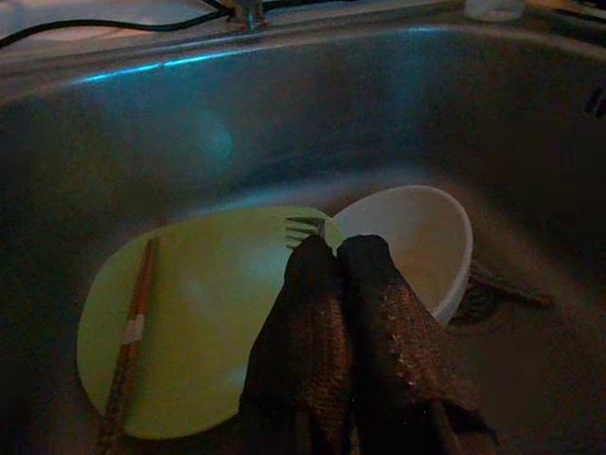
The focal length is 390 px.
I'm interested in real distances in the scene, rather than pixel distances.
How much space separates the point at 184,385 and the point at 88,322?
9.7 cm

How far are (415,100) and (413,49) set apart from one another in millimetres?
47

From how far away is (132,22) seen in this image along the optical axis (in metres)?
0.355

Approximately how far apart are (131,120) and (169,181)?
64mm

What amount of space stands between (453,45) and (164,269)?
0.333 m

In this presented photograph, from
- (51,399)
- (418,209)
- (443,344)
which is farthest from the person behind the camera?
(418,209)

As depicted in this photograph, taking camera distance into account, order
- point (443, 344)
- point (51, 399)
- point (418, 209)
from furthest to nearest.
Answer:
point (418, 209) → point (51, 399) → point (443, 344)

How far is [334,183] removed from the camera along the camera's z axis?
16.19 inches

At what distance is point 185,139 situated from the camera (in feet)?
1.142

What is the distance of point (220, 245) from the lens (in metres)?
0.352

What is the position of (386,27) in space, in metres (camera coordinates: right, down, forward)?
(0.076, -0.185, 0.353)

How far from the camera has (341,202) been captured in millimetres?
403

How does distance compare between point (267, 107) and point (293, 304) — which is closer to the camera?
point (293, 304)

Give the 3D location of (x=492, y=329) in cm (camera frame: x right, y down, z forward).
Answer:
(15.4, 8.4, 31.3)

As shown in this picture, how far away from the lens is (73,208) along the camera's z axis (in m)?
0.310

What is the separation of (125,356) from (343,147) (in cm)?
27.5

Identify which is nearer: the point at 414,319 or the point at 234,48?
the point at 414,319

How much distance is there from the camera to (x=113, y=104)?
311 millimetres

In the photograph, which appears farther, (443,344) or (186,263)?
(186,263)

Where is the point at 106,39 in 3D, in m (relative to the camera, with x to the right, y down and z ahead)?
(-0.183, -0.174, 0.350)

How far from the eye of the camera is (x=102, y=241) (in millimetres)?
337

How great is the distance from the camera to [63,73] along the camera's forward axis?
0.984 ft

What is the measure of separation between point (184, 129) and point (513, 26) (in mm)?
307
